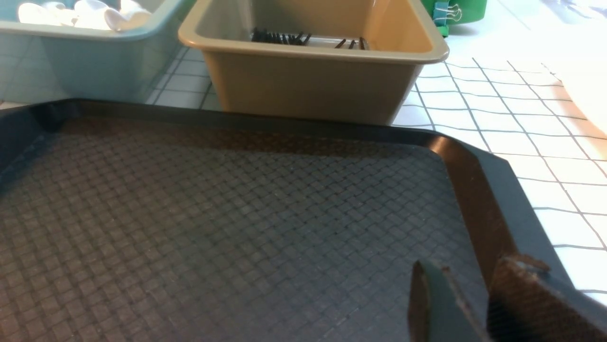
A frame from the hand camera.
### What's the z-distance of the black tray at 227,219 from the camera, in mm?
322 millimeters.

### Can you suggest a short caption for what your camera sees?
Containers on a tabletop

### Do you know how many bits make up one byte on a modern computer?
Eight bits

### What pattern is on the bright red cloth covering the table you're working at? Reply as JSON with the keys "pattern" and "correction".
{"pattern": "grid of dark lines", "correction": "The cloth is white, not bright red."}

### Next: depth of pixel 118,71 minus depth of pixel 560,292. In mm, please.
305 millimeters.

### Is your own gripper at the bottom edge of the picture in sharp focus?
No, the gripper in the lower right corner looks blurry.

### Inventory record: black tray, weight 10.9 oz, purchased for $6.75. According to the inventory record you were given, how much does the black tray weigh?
10.9 oz

